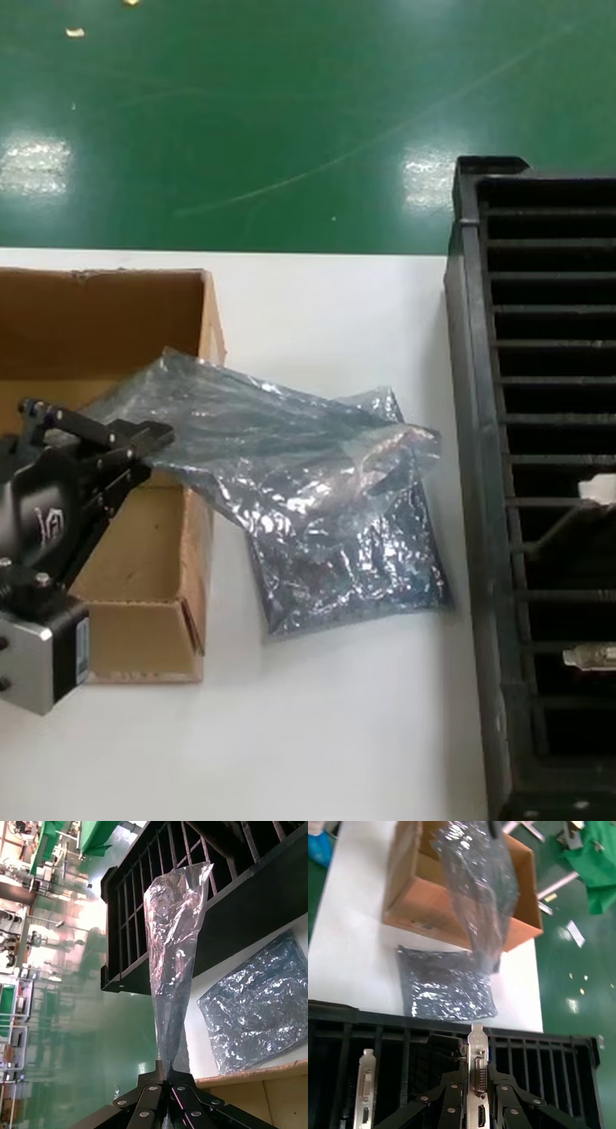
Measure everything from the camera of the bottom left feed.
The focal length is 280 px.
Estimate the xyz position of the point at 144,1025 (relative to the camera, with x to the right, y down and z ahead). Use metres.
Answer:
(-0.082, 0.458, 2.573)

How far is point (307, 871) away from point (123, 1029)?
270.3 cm

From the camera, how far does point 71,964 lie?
482.3 centimetres

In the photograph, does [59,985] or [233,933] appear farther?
[59,985]

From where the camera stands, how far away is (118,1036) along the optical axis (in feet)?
9.753

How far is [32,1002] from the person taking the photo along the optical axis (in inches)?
259.10

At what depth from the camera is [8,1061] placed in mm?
6053

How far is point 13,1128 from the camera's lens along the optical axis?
5.525m

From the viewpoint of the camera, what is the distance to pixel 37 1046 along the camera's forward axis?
19.101ft

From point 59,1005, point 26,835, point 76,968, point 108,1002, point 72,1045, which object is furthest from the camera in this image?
point 26,835

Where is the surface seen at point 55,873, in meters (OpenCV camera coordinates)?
(-2.312, -2.394, 6.442)

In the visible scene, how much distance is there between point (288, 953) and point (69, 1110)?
3.994m

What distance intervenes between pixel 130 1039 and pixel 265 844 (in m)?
2.539

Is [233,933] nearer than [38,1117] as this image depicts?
Yes

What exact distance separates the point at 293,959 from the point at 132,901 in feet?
1.302

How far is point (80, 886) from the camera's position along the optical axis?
5.075 metres

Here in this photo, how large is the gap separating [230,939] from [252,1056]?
7.84 inches

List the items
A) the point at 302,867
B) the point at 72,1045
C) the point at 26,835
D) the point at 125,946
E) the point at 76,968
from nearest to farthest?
the point at 302,867 < the point at 125,946 < the point at 72,1045 < the point at 76,968 < the point at 26,835

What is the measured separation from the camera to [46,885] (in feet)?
21.099

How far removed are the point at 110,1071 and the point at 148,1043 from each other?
0.760 m

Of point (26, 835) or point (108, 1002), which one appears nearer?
point (108, 1002)

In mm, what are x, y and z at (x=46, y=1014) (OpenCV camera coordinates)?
(-2191, 815, 5670)

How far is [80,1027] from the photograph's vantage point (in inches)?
157.08
